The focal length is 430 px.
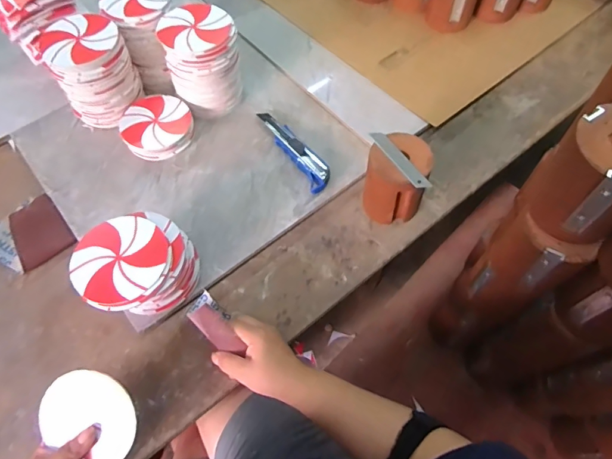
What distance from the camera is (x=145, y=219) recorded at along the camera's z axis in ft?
1.60

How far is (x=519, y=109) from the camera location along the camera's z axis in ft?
2.23

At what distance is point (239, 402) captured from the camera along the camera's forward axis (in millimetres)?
561

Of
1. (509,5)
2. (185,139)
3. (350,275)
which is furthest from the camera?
(509,5)

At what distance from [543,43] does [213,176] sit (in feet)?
2.02

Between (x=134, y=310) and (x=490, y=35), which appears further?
(x=490, y=35)

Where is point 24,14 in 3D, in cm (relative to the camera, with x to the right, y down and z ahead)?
(-41.1, -31.4, 63.8)

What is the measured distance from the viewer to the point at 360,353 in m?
0.73

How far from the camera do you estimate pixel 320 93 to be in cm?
69.1

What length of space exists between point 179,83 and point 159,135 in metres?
0.08

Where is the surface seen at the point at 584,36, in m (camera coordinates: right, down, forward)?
(0.490, -0.339, 0.745)

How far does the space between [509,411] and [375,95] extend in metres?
0.55

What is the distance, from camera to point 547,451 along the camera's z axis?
2.193 feet

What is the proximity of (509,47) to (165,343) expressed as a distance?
2.370 feet

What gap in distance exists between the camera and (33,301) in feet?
1.81

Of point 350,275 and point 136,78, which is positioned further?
point 136,78

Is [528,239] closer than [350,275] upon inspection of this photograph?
Yes

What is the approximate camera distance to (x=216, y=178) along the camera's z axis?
2.026 ft

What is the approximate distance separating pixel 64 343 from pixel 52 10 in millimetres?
493

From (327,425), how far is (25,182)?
1.779 ft

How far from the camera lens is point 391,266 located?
49.01 inches

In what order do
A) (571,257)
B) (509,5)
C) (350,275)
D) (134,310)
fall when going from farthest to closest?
(509,5)
(350,275)
(134,310)
(571,257)

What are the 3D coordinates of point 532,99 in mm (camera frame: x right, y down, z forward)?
(367, -210, 687)
